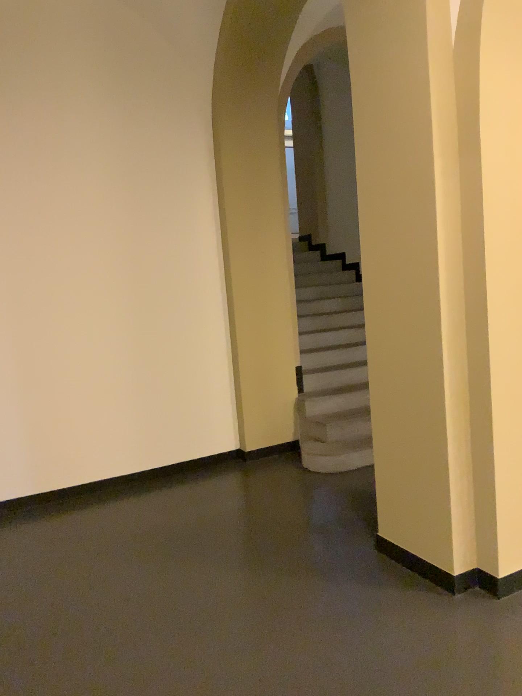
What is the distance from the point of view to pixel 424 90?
2.48m

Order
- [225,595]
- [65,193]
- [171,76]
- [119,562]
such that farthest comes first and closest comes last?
[171,76] > [65,193] > [119,562] > [225,595]

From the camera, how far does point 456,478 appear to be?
2.58m

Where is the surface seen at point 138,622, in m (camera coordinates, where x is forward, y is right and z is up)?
(2.57, -0.54, -1.25)

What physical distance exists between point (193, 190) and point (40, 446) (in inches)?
90.8

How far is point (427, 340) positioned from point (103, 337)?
2.67 metres

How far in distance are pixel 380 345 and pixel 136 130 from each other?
2743 millimetres

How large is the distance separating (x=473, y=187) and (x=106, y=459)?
10.8ft

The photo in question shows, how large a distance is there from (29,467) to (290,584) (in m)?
2.32

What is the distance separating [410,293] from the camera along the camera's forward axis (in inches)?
106

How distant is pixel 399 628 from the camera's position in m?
2.40

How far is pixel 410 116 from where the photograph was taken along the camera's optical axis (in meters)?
2.54

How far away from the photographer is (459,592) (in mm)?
2604

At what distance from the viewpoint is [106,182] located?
438 cm

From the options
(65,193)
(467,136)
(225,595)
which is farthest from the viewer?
(65,193)

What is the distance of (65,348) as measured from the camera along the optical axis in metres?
4.29

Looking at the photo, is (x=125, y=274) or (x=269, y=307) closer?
(x=125, y=274)

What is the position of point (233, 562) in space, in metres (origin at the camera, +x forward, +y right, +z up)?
(3.07, -0.14, -1.18)

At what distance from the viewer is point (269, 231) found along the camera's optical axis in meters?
4.91

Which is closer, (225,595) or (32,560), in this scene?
(225,595)

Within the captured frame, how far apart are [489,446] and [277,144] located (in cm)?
324

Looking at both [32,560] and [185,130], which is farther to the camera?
[185,130]

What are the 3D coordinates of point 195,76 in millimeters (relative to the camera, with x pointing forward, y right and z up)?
(4621, -511, 2109)
